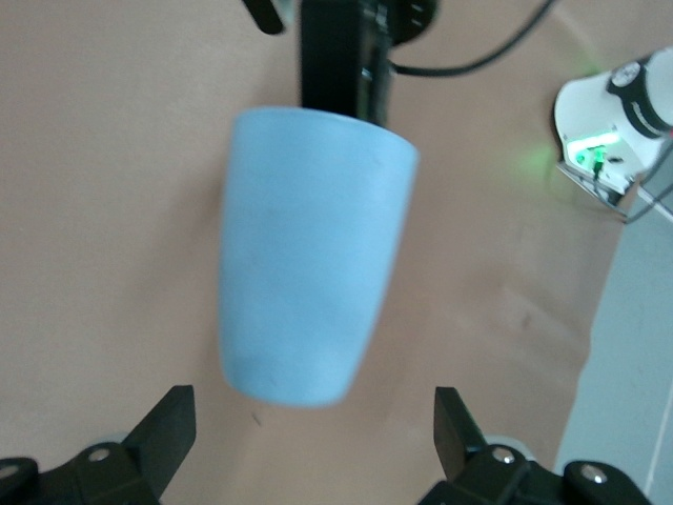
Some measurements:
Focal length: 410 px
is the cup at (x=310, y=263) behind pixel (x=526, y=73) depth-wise no
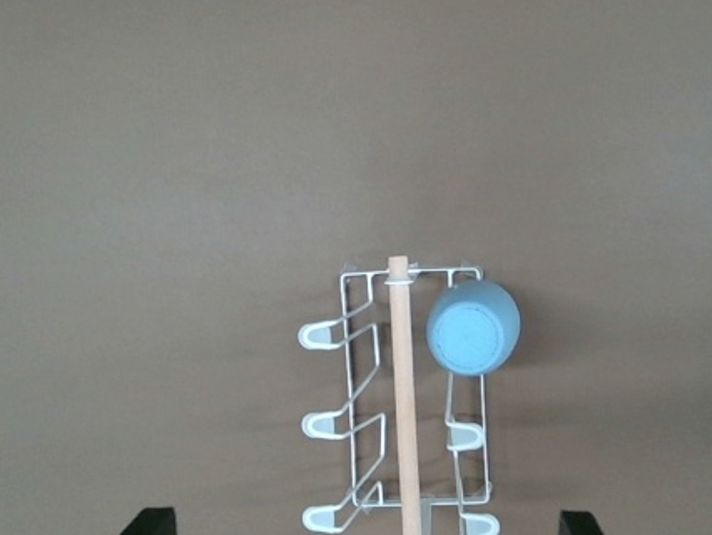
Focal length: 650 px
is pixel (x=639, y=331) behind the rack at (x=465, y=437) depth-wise yes
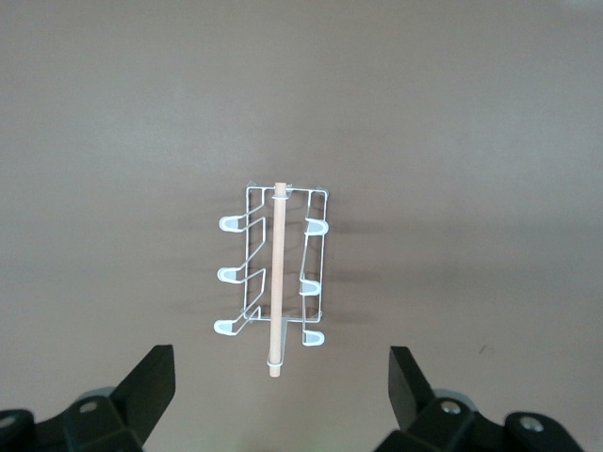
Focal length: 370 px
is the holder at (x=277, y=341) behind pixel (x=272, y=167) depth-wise no
